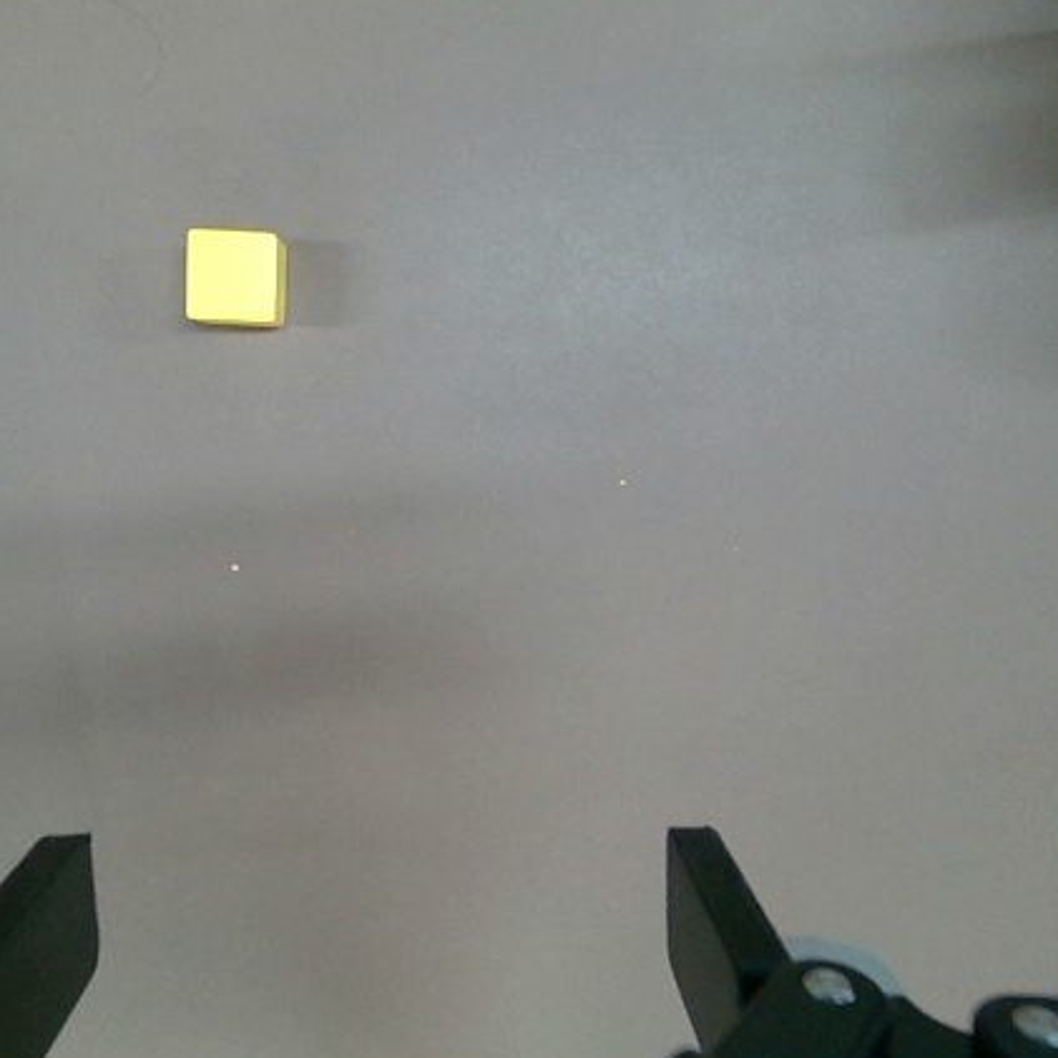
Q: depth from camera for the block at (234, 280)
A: 54.0 centimeters
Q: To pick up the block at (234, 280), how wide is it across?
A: 5.7 centimeters
